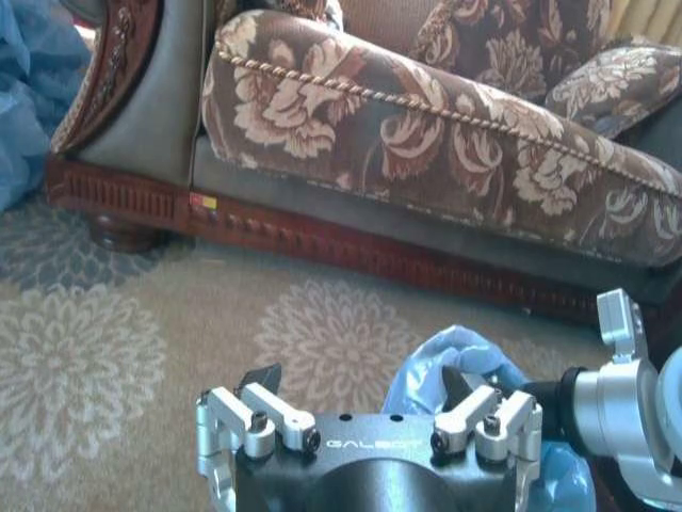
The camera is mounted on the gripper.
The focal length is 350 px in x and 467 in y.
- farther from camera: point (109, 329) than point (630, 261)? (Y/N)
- N
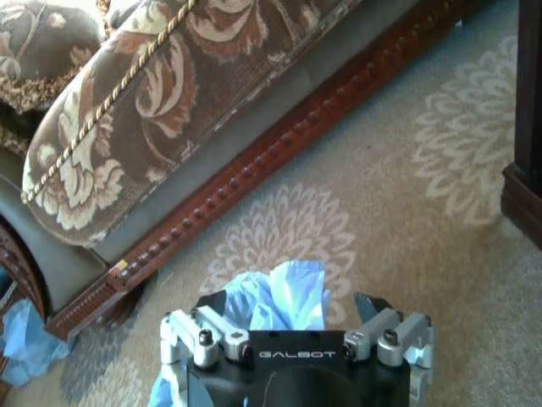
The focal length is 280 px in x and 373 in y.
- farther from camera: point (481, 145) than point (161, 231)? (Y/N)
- N
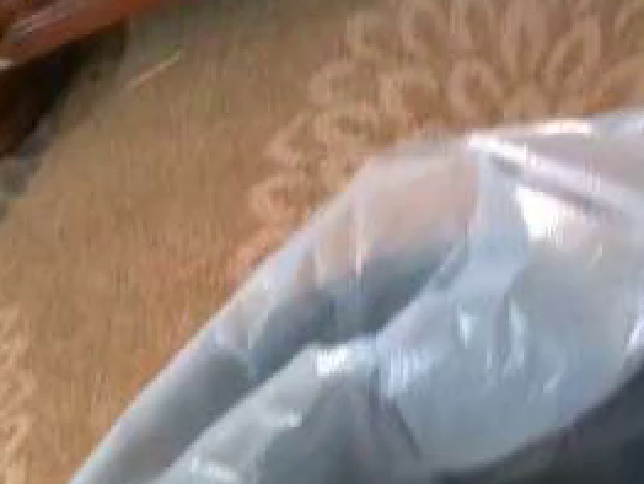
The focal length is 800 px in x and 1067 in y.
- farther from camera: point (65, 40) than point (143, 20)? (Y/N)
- N
